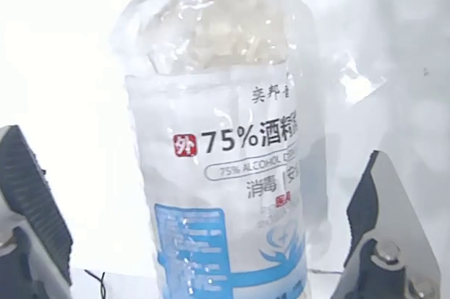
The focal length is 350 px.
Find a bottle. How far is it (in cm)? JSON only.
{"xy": [202, 48], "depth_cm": 9.4}
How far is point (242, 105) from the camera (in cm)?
10.6
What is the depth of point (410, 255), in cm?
8.9
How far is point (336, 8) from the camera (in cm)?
13.8
